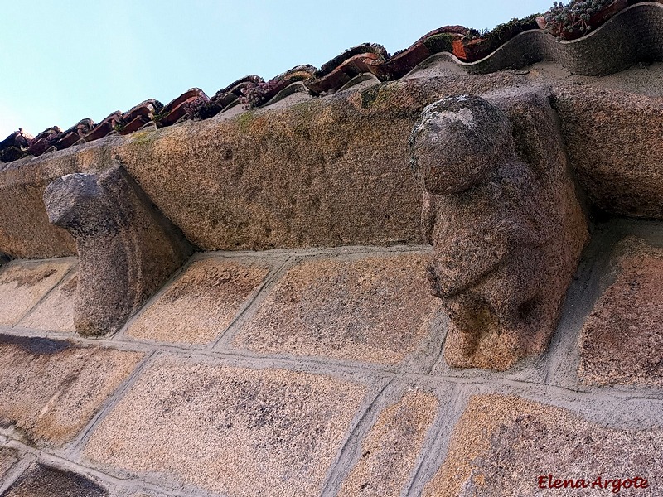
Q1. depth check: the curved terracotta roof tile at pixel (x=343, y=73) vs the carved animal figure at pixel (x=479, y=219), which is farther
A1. curved terracotta roof tile

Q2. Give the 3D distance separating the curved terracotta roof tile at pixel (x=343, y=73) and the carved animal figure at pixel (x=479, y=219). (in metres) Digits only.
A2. 0.61

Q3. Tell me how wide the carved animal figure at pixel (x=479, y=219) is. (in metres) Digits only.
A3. 0.20

